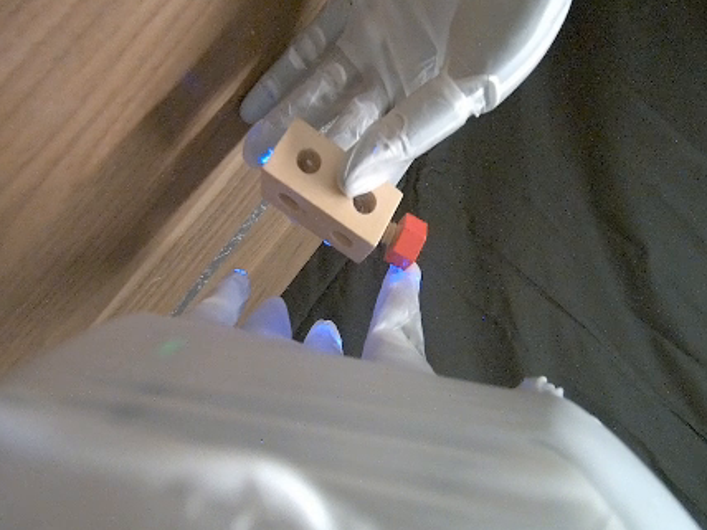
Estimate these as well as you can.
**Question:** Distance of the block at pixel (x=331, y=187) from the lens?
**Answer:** About 17.0 cm.

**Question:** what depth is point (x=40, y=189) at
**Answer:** It's about 16.7 cm away.

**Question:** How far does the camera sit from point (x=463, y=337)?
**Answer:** The camera is 59.9 cm from point (x=463, y=337).

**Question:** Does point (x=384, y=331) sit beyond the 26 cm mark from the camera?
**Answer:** no

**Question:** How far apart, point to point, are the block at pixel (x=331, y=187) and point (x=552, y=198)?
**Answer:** About 61.5 cm.

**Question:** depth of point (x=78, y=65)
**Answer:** Maybe 15.1 cm.

